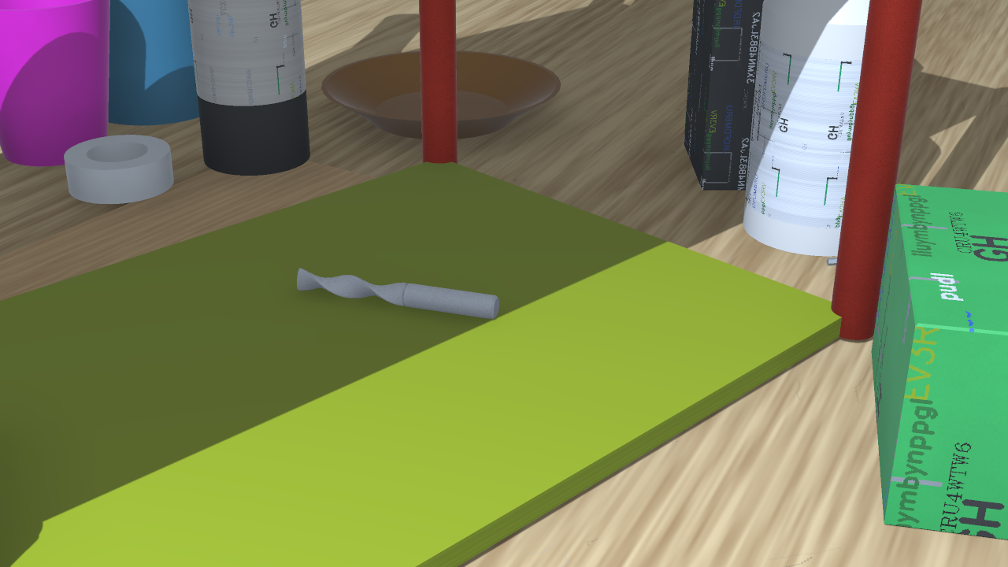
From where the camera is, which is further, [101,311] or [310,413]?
[101,311]

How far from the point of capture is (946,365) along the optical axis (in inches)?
16.16

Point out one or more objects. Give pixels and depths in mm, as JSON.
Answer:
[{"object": "plate", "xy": [476, 91], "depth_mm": 857}]

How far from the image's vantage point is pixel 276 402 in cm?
48.7

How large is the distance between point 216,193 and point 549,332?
0.25 metres

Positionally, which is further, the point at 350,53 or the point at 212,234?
the point at 350,53

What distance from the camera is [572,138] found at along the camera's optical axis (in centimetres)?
78.8

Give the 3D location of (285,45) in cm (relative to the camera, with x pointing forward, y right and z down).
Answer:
(70.3, -11.7, -12.8)

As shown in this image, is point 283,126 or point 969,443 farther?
point 283,126

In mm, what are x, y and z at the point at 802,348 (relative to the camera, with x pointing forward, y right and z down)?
(535, 121, 26)

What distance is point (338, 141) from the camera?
78.3 cm

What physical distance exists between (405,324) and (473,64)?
36.7 centimetres

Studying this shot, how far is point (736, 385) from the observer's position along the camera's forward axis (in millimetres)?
506

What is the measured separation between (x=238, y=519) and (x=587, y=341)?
17.1cm

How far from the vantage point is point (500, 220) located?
64.5 centimetres

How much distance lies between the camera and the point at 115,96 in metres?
0.80

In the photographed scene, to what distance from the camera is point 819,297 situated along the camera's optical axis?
56.9 centimetres

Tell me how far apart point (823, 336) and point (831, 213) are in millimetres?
101
